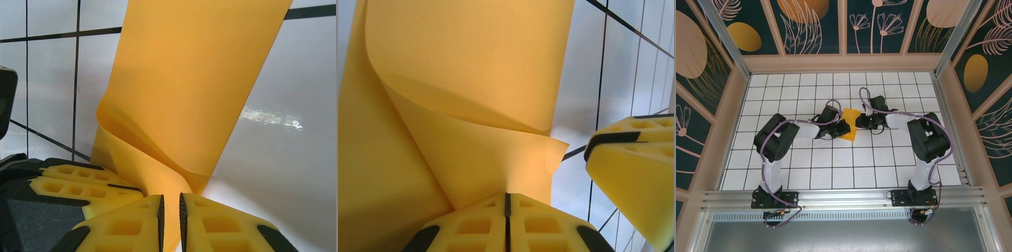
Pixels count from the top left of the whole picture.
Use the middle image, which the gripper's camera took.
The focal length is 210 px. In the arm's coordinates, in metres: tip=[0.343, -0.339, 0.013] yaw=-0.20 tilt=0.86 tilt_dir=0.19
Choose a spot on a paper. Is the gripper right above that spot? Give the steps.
Paper: at (469, 78)
Spot straight below the gripper: (501, 199)
Offset right in the picture: about -0.017 m
Offset up in the picture: about 0.054 m
Picture right, in the arm's axes = (cos(yaw), sin(yaw)) = (cos(-0.20), sin(-0.20)) = (0.980, -0.199)
Picture up, in the arm's axes = (-sin(yaw), cos(yaw)) = (0.199, 0.980)
Move = offset right * picture right + offset up * picture up = -0.017 * (0.980, -0.199) + 0.054 * (0.199, 0.980) = (-0.006, 0.056) m
Target = tip + move = (0.343, -0.339) + (-0.006, 0.056) = (0.337, -0.283) m
Distance to move = sqrt((-0.006)^2 + 0.056^2) = 0.056 m
Lined up (within 0.02 m)? 0.056 >= 0.02, so no
